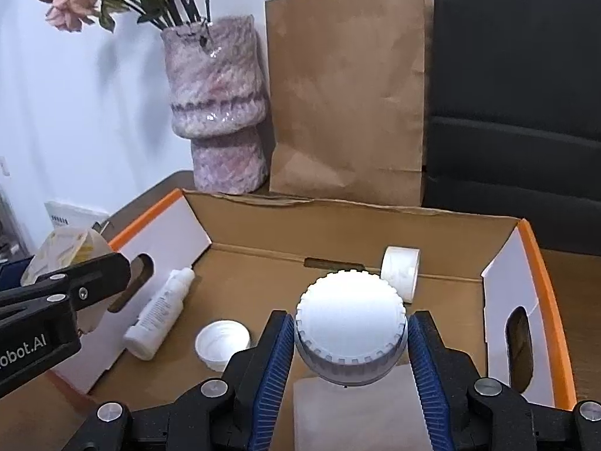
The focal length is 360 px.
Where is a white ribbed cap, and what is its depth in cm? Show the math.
Position in the image: (351, 315)
Edge pixels: (296, 328), (405, 328)
Size in the image = 405 - 296 = 109 px
Actual size ≈ 3.5 cm
Depth = focal length * actual size / size in the image = 360 * 3.5 / 109 = 11.6 cm
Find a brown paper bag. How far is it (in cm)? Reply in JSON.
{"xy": [344, 47], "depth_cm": 37.0}
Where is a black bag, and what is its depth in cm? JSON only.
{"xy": [553, 50], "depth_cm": 26.4}
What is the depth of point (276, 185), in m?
0.476
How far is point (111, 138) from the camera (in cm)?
63.5
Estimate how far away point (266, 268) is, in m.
0.338
